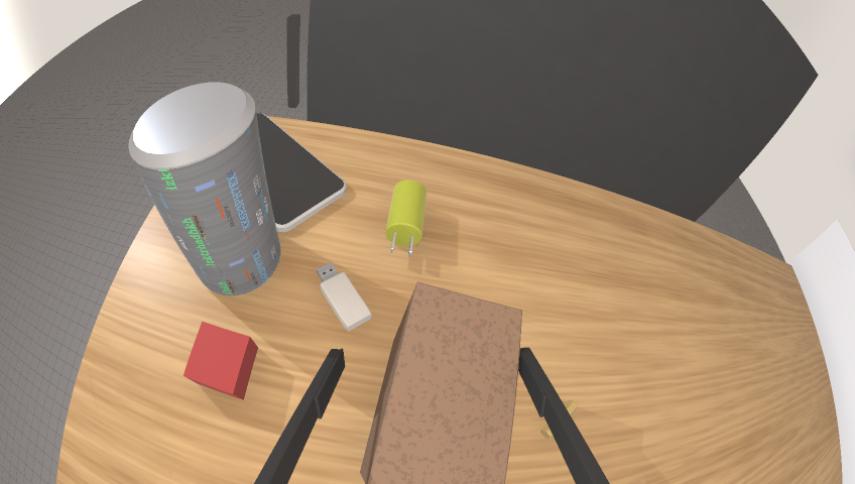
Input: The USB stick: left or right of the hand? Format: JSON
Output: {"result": "left"}
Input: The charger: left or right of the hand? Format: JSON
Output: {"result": "left"}
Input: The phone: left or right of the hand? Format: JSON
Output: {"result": "left"}
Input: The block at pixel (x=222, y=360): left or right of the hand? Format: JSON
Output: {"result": "left"}
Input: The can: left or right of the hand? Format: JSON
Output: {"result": "left"}
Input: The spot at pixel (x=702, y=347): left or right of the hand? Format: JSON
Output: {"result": "right"}
